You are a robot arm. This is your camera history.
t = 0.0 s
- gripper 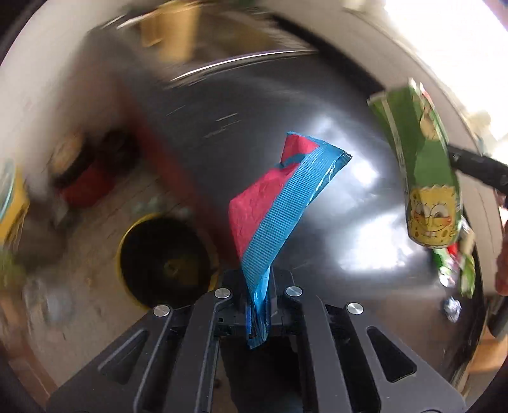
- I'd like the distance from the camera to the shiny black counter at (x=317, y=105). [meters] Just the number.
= 0.309
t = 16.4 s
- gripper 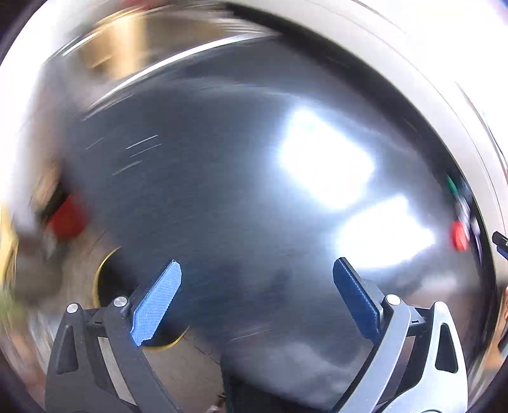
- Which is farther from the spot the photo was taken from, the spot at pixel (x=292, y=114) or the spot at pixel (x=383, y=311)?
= spot at pixel (x=292, y=114)
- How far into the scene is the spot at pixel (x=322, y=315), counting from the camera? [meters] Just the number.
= 0.145
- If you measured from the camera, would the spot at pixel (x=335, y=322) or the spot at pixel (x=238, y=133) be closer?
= spot at pixel (x=335, y=322)
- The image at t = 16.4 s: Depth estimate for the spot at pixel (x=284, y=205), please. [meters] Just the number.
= 0.170
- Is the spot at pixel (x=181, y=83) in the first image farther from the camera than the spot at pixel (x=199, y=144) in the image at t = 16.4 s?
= Yes
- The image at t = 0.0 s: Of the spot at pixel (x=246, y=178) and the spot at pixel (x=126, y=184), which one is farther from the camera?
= spot at pixel (x=126, y=184)
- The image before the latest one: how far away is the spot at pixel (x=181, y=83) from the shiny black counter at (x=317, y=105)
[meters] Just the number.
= 0.244
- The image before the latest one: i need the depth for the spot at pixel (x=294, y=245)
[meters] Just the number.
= 0.214
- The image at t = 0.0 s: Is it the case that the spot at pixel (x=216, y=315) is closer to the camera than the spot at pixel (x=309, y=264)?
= Yes
